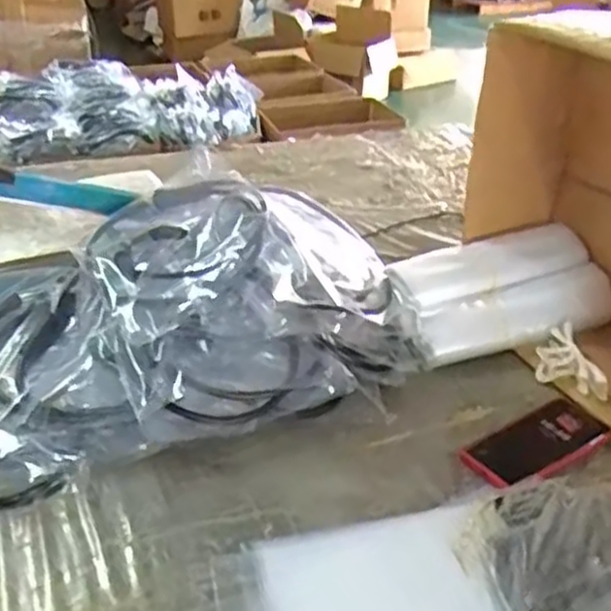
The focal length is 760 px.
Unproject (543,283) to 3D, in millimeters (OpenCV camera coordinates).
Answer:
(314, -30, 1018)

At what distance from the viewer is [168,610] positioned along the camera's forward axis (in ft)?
2.148

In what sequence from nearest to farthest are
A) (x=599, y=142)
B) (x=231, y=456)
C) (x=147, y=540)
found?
1. (x=147, y=540)
2. (x=231, y=456)
3. (x=599, y=142)

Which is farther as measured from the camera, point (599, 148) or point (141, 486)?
point (599, 148)

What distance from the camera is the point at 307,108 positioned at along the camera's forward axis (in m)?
2.684

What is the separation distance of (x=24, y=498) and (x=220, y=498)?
0.190 meters

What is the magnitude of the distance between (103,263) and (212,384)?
0.706 ft

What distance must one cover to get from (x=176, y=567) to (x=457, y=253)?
1.897 ft

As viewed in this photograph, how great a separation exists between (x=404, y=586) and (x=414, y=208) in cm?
85.4

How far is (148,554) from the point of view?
71.0 centimetres

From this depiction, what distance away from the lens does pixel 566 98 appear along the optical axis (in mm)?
1036

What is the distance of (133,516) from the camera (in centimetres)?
74.8

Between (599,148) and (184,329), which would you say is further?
(599,148)

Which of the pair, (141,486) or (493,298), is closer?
(141,486)

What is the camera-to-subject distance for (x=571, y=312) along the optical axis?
3.320 feet

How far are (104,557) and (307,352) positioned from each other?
317 millimetres

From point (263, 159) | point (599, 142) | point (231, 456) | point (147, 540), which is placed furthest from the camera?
point (263, 159)

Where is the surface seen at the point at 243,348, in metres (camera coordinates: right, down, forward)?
(-0.071, 0.049, 0.876)

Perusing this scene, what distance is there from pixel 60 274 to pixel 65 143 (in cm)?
143.7

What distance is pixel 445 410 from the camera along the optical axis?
90.1 centimetres

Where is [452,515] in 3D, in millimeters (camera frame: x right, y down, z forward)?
(141, 201, 746)

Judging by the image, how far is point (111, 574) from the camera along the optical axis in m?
0.693

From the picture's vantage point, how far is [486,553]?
2.243 ft
